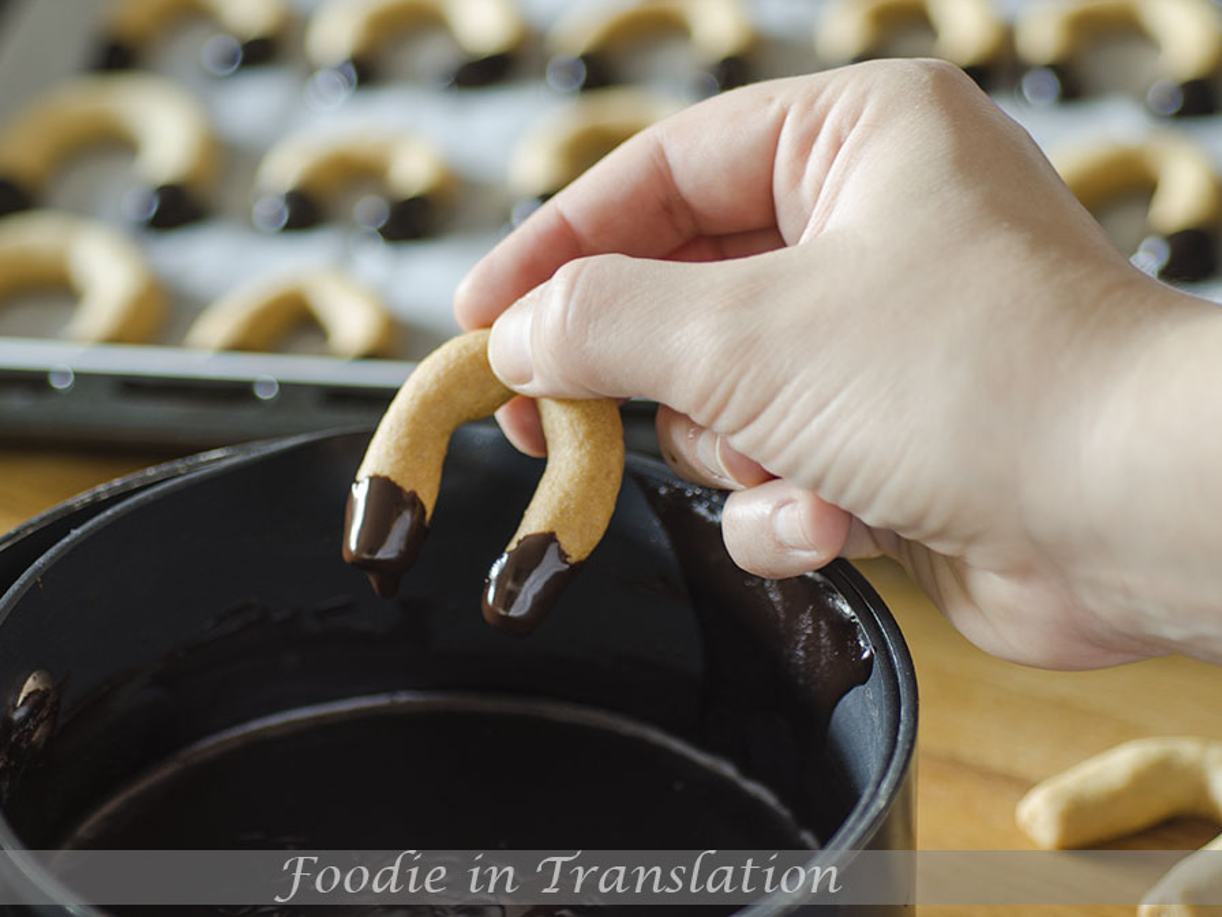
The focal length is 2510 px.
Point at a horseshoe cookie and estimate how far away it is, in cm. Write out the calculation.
Position in the image: (420, 467)
Edges: (366, 460), (611, 509)
Size in the image = sqrt((611 - 366)**2 + (509 - 460)**2) = 250 px
True size ~ 4.1 cm
Depth = focal length * true size / size in the image = 2510 * 4.1 / 250 = 41.2 cm
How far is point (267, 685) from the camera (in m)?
0.441
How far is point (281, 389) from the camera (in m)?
0.592
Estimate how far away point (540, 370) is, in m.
0.421
